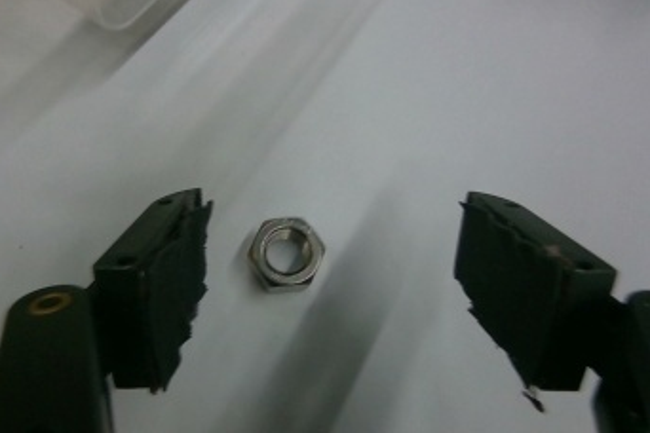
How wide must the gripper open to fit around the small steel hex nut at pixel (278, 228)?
roughly 22 mm
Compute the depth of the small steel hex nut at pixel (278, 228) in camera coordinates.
roughly 126 mm
